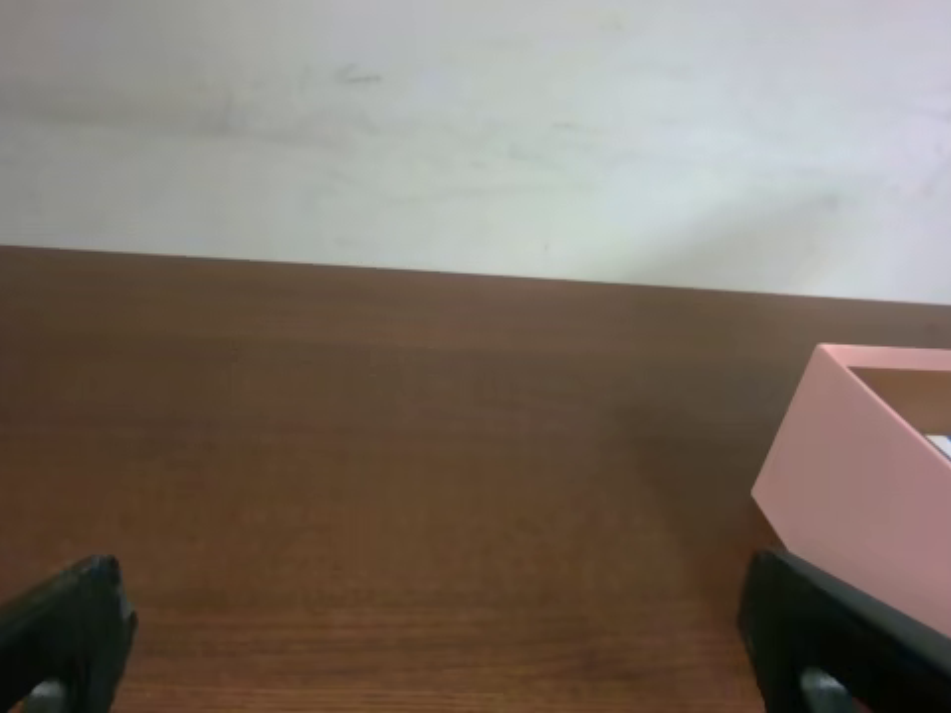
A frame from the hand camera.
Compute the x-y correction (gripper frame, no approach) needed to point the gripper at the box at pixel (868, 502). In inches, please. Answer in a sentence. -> The sideways and vertical offset from the gripper's axis to the box at pixel (868, 502) is 8 inches right and 4 inches down.
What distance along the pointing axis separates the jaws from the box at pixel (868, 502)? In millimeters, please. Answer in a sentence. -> Along the gripper's pointing direction, the box at pixel (868, 502) lies ahead of the fingertips by 161 millimeters.
